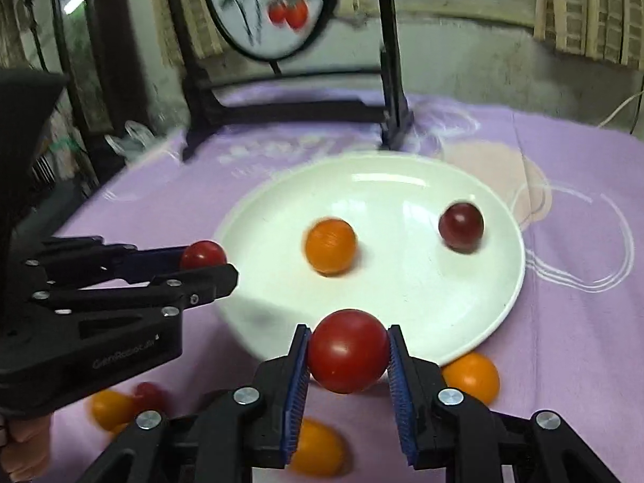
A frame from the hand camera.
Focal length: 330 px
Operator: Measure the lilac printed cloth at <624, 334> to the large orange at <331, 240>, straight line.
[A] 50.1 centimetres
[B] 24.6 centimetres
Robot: [B] 24.6 centimetres
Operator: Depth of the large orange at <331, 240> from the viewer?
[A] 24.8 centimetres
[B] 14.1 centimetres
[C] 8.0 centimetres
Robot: [A] 24.8 centimetres
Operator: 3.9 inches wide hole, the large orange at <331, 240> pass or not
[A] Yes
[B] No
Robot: [A] Yes
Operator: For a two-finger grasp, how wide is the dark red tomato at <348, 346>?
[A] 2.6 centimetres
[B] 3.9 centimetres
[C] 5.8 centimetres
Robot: [A] 2.6 centimetres
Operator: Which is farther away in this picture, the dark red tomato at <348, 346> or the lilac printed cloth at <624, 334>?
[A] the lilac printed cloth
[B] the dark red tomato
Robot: [A] the lilac printed cloth
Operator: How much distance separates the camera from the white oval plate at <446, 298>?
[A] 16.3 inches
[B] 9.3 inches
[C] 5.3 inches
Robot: [B] 9.3 inches
